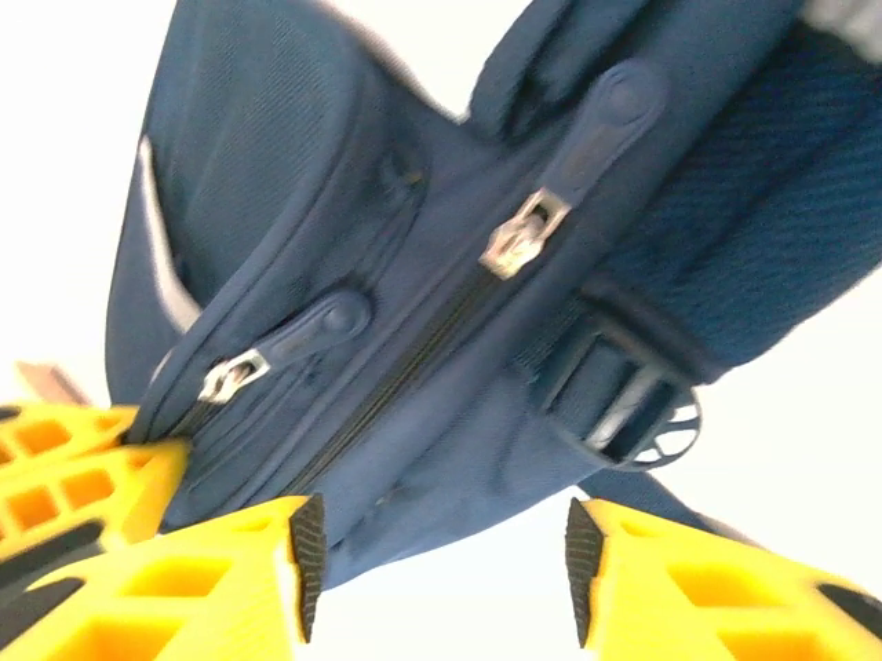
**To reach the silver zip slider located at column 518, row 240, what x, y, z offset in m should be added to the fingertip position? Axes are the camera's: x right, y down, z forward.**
(0.018, -0.055, 0.036)

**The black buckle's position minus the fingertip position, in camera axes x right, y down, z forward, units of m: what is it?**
(0.050, -0.015, 0.042)

